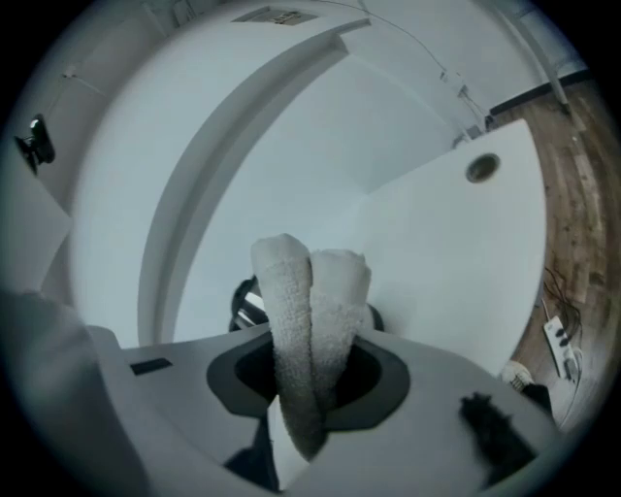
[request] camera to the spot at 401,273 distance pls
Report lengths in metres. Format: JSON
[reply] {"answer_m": 0.241}
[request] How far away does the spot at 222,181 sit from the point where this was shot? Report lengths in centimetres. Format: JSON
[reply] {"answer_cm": 53.8}
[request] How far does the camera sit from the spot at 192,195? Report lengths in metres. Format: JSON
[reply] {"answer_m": 0.527}
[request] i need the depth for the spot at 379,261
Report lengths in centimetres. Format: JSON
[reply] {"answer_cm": 31.6}
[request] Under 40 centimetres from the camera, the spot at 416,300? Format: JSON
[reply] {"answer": true}
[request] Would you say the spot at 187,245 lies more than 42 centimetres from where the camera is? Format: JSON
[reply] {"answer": true}
